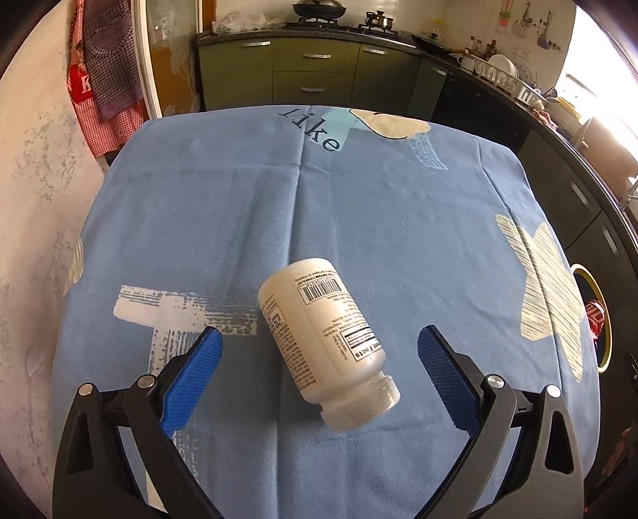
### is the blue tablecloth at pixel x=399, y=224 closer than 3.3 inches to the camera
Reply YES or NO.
NO

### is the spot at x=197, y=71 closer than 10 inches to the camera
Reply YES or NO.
NO

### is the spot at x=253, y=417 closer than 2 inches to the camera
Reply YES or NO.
NO

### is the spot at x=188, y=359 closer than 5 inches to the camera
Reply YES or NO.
YES

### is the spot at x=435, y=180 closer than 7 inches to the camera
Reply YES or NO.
NO

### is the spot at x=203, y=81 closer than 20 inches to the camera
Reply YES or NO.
NO

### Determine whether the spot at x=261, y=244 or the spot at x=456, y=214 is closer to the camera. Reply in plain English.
The spot at x=261, y=244 is in front.

